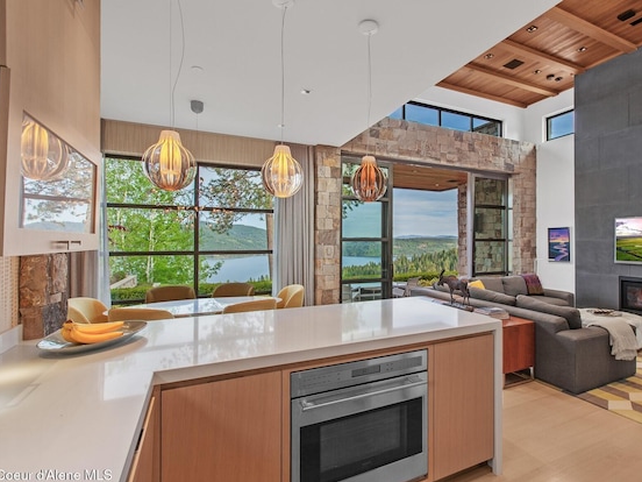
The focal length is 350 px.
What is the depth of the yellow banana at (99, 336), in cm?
148.6
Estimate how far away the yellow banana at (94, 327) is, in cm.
157.4
